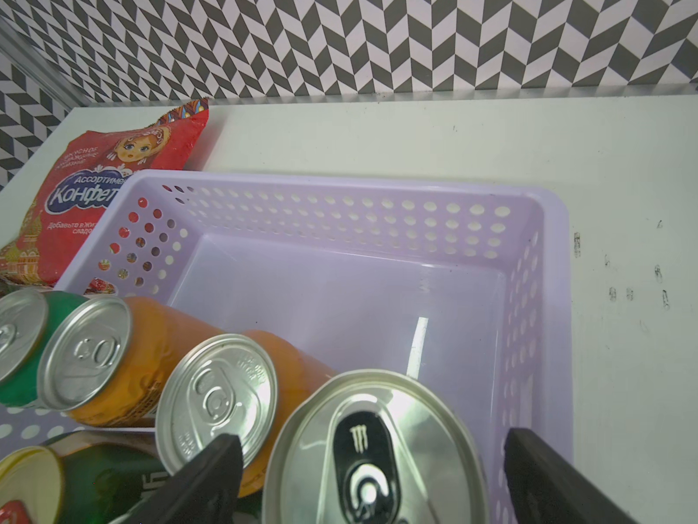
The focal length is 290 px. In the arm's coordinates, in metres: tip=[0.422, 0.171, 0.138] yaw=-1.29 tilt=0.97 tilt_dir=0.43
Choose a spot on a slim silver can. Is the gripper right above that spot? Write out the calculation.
Slim silver can: pixel (371, 453)
Where the gripper would land: (354, 440)
Error right in the image: about 0.008 m
Error up in the image: about -0.003 m
Image right, in the arm's axes = (cos(yaw), sin(yaw)) = (cos(-1.29), sin(-1.29)) = (0.277, -0.961)
Image up, in the arm's axes = (-sin(yaw), cos(yaw)) = (0.961, 0.277)
Move = error right * image right + error up * image up = 0.008 * (0.277, -0.961) + (-0.003) * (0.961, 0.277) = (-0.001, -0.009) m
New position = tip + move = (0.422, 0.171) + (-0.001, -0.009) = (0.421, 0.162) m
Distance to move = sqrt((-0.001)^2 + (-0.009)^2) = 0.009 m
Lined up (within 0.02 m)? 0.009 < 0.02, so yes
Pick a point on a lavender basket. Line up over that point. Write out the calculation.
Lavender basket: pixel (322, 213)
Where the gripper would land: (354, 440)
Error right in the image: about -0.041 m
Error up in the image: about 0.146 m
Image right, in the arm's axes = (cos(yaw), sin(yaw)) = (cos(-1.29), sin(-1.29)) = (0.277, -0.961)
Image up, in the arm's axes = (-sin(yaw), cos(yaw)) = (0.961, 0.277)
Move = error right * image right + error up * image up = -0.041 * (0.277, -0.961) + 0.146 * (0.961, 0.277) = (0.129, 0.080) m
New position = tip + move = (0.422, 0.171) + (0.129, 0.080) = (0.551, 0.251) m
Distance to move = sqrt(0.129^2 + 0.080^2) = 0.152 m
Already lined up (within 0.02 m)? 0.152 >= 0.02, so no
